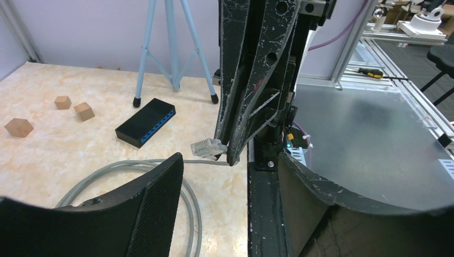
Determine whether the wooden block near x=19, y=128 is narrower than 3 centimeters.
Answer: No
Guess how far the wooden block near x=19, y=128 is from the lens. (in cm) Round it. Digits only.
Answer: 51
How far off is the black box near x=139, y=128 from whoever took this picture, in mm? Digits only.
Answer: 535
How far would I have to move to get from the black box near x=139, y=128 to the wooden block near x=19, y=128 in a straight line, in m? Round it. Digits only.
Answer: 0.26
